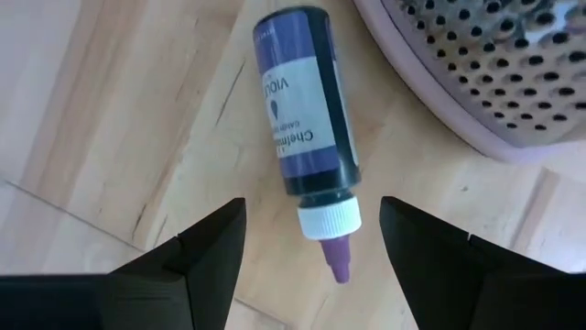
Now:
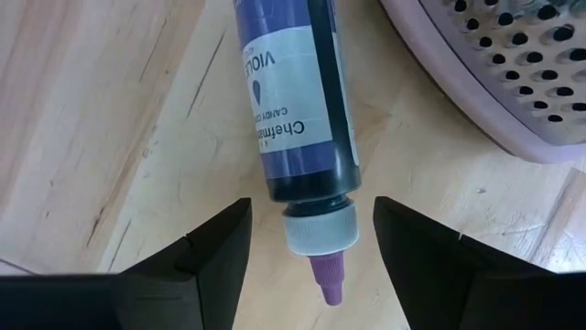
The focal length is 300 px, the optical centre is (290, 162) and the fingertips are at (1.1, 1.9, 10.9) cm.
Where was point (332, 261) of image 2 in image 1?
[340, 244]
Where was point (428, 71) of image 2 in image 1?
[411, 89]
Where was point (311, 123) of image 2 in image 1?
[318, 132]
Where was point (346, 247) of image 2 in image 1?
[351, 231]
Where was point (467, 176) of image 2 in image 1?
[451, 176]
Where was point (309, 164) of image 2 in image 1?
[318, 165]
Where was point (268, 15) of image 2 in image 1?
[282, 48]
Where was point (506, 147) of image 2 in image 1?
[480, 150]
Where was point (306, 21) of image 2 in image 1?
[311, 53]
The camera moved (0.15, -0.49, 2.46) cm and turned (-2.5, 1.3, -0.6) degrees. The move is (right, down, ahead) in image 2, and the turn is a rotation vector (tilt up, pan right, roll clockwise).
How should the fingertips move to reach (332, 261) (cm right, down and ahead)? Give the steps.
In image 1: (340, 244)
Lens distortion: small
Without the rotation = (340, 244) rotated by (2.5, -1.3, 0.6) degrees = (332, 230)
Shift in y = 230 - 261 = -31 px
Pixels from centre = 230 - 162 = 68 px
Depth = (focal length * move down - pixels from centre * move ahead) / shift = (300 * (-0.49) - 68 * 2.46) / (-31) = (-147 - 167.28) / (-31) = -314.28 / (-31) = 10.1 cm
Right of the camera = (x - centre x) * depth / focal length = (332 - 290) * 10.1 / 300 = 1.4 cm
Down from the camera = (y - centre y) * depth / focal length = (261 - 162) * 10.1 / 300 = 3.3 cm
Offset = (right, down, depth) - fingertips = (1.4, 3.3, 10.1) - (1.1, 1.9, 10.9) = (0.3, 1.4, -0.8) cm
If I closed now, would that point be between the fingertips? maybe
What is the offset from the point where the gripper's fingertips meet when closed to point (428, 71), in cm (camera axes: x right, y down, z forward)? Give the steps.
In image 1: (411, 89)
Lens distortion: small
Without the rotation = (411, 89) rotated by (2.5, -1.3, 0.6) degrees = (405, 77)
Shift in x = 405 - 428 = -23 px
Pixels from centre = 405 - 290 = 115 px
Depth = (focal length * move right - pixels from centre * move ahead) / shift = (300 * 0.15 - 115 * 2.46) / (-23) = (45 - 282.9) / (-23) = -237.9 / (-23) = 10.3 cm
Right of the camera = (x - centre x) * depth / focal length = (428 - 290) * 10.3 / 300 = 4.7 cm
Down from the camera = (y - centre y) * depth / focal length = (71 - 162) * 10.3 / 300 = -3.1 cm
Offset = (right, down, depth) - fingertips = (4.7, -3.1, 10.3) - (1.1, 1.9, 10.9) = (3.6, -5.0, -0.6) cm
If I closed now, would that point be between the fingertips? no
